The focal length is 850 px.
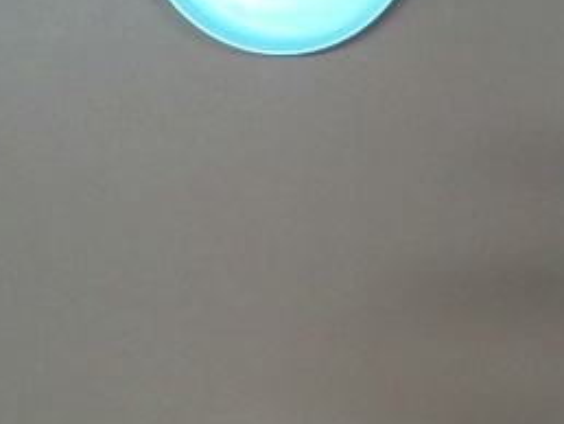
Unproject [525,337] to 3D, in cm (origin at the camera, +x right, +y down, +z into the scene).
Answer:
(17.6, 9.1, 59.9)

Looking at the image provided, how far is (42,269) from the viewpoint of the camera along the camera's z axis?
0.63m

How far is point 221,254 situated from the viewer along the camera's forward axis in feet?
2.00

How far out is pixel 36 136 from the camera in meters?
0.61

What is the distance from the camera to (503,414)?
2.006 ft

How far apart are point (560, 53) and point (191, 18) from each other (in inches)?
9.76

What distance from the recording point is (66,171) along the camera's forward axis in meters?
0.61

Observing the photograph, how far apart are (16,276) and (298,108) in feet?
0.78

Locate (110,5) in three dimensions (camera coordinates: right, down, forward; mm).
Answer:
(-114, -139, 586)

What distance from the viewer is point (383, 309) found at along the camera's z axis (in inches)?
23.84

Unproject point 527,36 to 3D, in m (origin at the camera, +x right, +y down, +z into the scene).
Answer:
(0.166, -0.119, 0.558)

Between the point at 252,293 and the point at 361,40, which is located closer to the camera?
the point at 361,40

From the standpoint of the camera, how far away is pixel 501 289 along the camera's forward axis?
0.59 meters

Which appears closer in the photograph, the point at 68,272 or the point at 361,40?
the point at 361,40

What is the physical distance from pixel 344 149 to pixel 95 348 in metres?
0.23

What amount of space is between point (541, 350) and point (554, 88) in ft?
0.62

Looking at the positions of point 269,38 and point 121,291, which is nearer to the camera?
point 269,38

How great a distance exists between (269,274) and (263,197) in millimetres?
55

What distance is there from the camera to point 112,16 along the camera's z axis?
1.925 feet

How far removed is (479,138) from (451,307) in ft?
0.40

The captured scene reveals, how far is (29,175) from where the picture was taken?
0.61m
